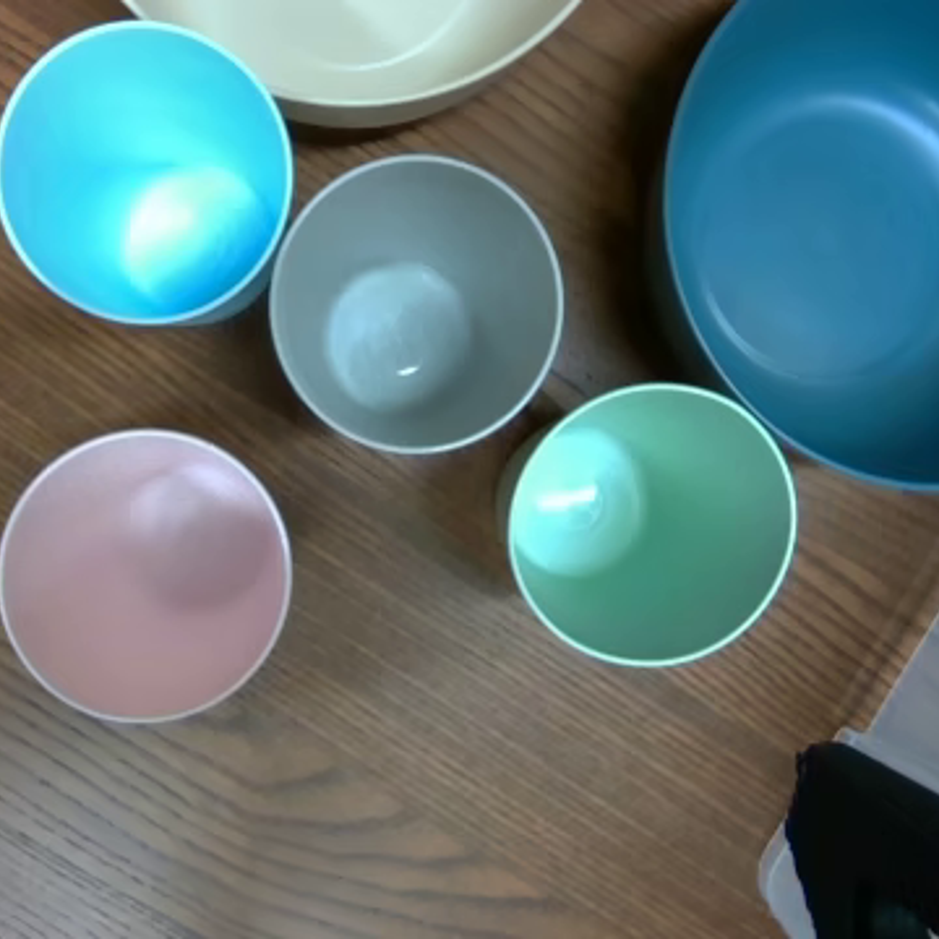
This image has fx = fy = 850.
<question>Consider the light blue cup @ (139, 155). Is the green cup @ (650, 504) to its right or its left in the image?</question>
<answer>right</answer>
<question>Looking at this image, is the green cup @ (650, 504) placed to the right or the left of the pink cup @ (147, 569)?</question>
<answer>right</answer>
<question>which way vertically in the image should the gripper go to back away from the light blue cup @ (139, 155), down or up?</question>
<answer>down</answer>
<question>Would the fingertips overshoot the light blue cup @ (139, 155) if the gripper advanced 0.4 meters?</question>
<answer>yes</answer>
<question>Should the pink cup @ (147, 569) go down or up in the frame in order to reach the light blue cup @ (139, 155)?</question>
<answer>up</answer>
